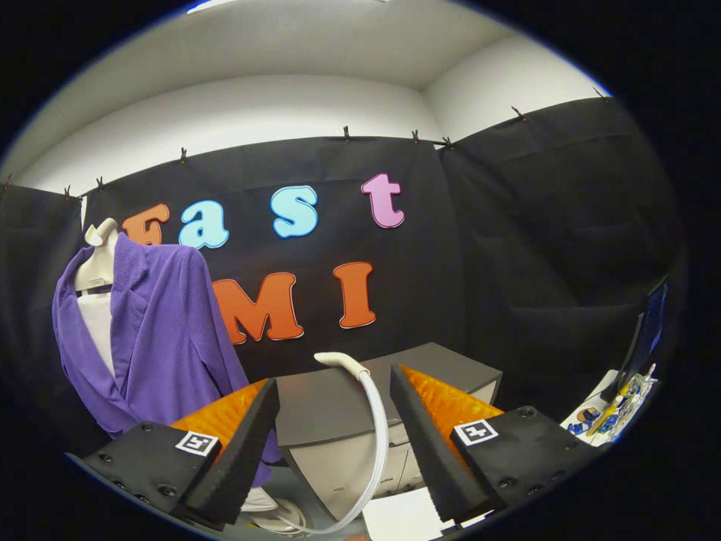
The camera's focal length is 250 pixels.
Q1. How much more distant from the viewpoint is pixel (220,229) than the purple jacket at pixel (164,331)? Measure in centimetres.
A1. 62.2 centimeters

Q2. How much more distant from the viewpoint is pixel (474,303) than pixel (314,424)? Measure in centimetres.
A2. 87.0 centimeters

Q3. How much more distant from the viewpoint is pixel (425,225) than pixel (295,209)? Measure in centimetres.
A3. 23.2 centimeters

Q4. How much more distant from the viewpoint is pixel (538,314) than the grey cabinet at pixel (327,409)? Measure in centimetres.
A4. 49.2 centimeters

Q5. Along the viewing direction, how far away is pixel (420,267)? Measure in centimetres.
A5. 122.4 centimeters

